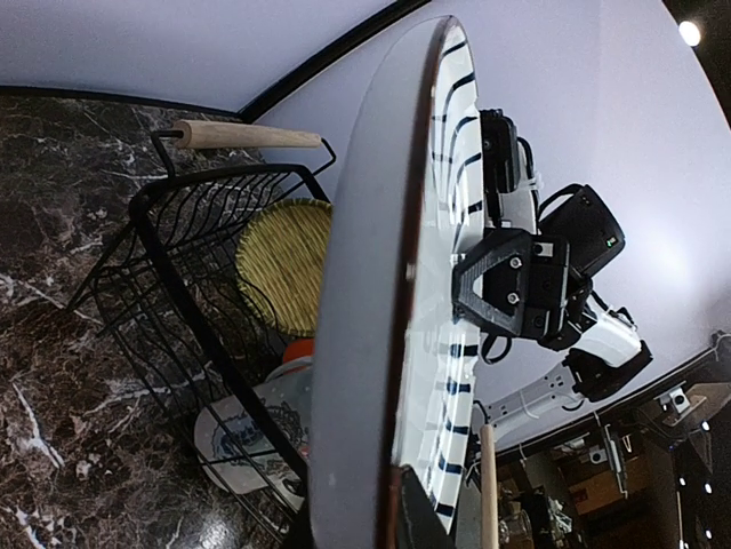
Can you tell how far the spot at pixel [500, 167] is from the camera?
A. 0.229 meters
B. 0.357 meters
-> A. 0.229 meters
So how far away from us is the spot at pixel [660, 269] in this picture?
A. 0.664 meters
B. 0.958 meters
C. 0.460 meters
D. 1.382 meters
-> A. 0.664 meters
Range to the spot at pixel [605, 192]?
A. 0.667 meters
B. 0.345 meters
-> A. 0.667 meters
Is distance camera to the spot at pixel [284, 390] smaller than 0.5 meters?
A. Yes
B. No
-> A. Yes
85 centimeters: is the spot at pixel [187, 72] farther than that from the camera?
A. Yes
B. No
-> B. No
